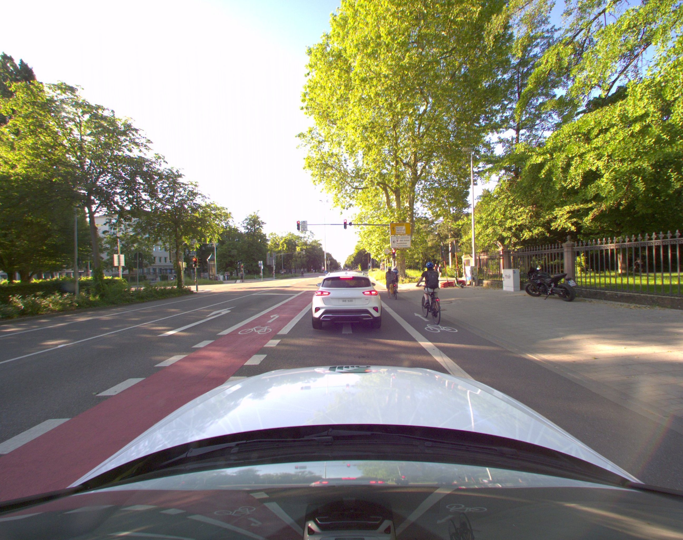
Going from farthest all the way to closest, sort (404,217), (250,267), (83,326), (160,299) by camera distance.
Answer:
(250,267)
(404,217)
(160,299)
(83,326)

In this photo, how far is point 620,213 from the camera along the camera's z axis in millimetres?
19626

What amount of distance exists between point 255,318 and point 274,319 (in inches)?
32.3

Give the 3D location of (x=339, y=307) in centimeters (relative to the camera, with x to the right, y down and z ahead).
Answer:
(-16, 92, 616)

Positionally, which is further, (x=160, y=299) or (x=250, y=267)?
(x=250, y=267)

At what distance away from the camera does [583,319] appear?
6.34 metres

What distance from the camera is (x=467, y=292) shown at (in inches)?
523

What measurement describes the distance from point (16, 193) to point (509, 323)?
22073 millimetres

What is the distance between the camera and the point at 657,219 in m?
19.2

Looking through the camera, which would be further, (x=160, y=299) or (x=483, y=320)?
(x=160, y=299)

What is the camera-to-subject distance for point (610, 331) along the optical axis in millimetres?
5312

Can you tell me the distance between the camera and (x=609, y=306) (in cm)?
728

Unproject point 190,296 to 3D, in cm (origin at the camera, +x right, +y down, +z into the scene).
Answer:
(-1125, 201, 1850)

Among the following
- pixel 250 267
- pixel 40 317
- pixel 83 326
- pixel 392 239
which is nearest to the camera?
pixel 83 326

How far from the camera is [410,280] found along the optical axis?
24.6 meters

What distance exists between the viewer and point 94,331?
7.12 meters

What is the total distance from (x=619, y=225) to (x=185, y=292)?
36.2 m

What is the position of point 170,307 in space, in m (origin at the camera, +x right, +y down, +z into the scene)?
(-8.25, 1.80, 11.98)

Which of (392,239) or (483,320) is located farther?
(392,239)

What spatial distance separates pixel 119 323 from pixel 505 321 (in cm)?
1163

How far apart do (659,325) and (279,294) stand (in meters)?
15.5

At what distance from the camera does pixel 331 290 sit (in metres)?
6.30

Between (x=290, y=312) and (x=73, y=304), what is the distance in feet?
39.8
